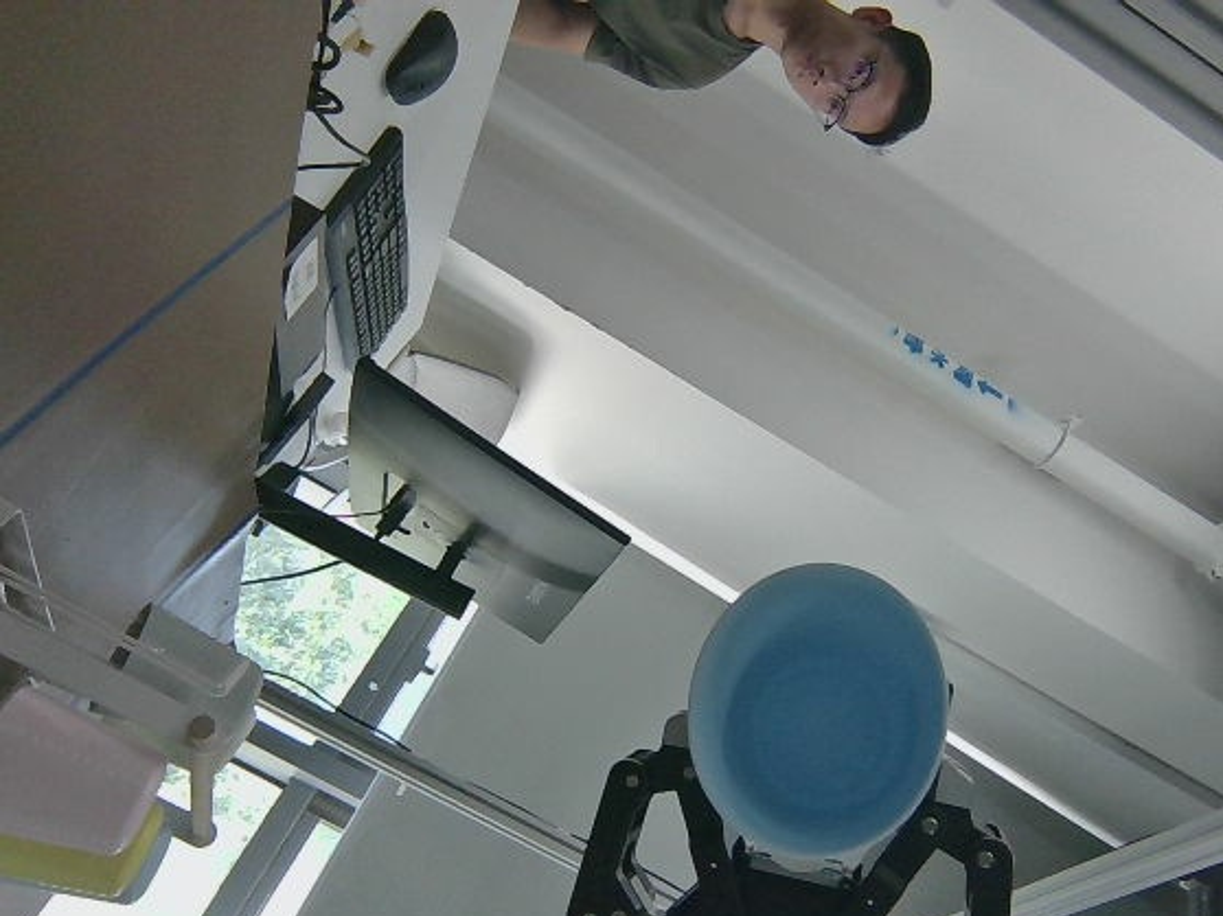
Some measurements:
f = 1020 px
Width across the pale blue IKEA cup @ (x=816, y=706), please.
7.4 centimeters
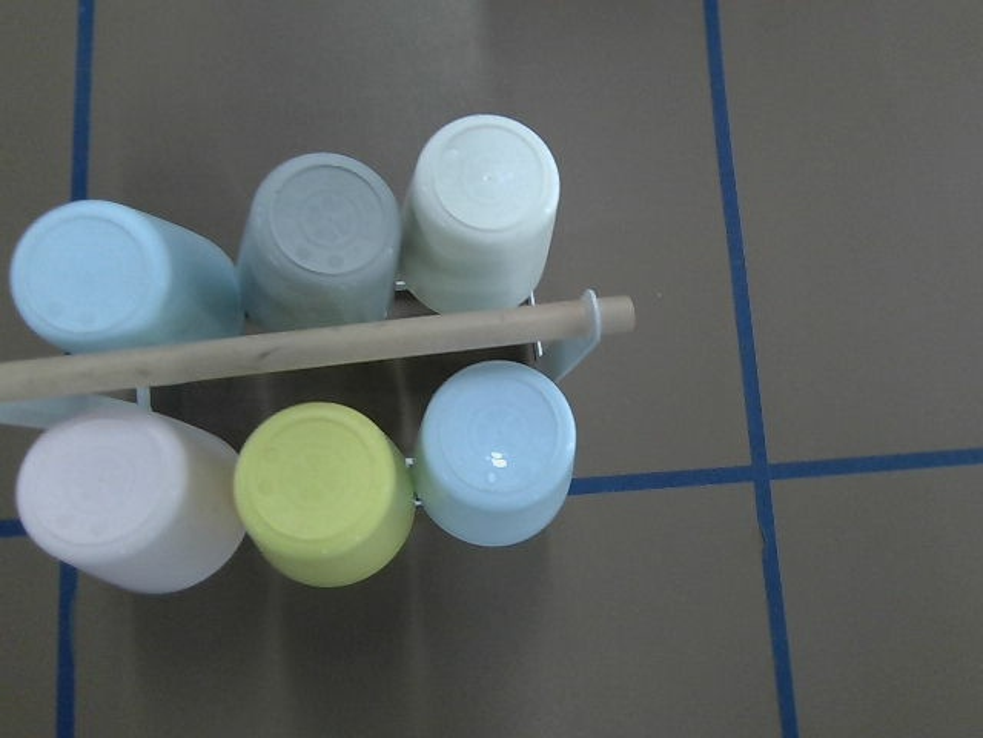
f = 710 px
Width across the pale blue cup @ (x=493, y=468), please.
5.7 centimeters
